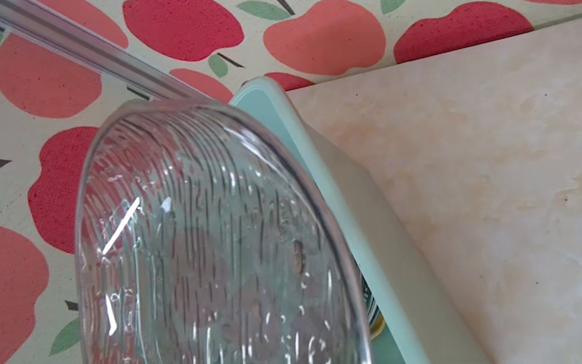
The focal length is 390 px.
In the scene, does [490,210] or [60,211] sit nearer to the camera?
[490,210]

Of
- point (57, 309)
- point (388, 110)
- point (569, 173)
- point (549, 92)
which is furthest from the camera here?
point (57, 309)

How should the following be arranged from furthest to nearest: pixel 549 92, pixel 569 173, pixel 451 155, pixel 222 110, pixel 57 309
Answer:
pixel 57 309 > pixel 451 155 > pixel 549 92 > pixel 569 173 > pixel 222 110

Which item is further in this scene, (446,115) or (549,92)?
(446,115)

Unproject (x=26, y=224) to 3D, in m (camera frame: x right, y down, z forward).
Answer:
(-0.359, 0.057, 0.628)

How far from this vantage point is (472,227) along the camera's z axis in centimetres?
39.3

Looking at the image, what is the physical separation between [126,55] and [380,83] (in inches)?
16.86

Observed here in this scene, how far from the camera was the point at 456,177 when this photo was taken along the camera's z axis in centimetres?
42.1

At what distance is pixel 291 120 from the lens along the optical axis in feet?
1.153

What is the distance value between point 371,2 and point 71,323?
0.611 m

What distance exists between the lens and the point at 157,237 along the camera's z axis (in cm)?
15.9

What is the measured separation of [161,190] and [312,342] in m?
0.079

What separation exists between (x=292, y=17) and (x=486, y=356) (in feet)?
1.457

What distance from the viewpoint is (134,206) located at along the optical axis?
6.45 inches

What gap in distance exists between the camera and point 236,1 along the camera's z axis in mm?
523

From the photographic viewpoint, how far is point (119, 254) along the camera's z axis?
0.561 ft

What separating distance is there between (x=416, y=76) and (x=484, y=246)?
23.6 centimetres

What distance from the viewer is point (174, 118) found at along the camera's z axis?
14.5 cm

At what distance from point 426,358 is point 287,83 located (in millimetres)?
542

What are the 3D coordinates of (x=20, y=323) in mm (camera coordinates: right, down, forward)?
(-359, 182, 613)

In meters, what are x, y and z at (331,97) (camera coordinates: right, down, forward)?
(0.069, -0.126, 0.614)

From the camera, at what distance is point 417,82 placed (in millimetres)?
499
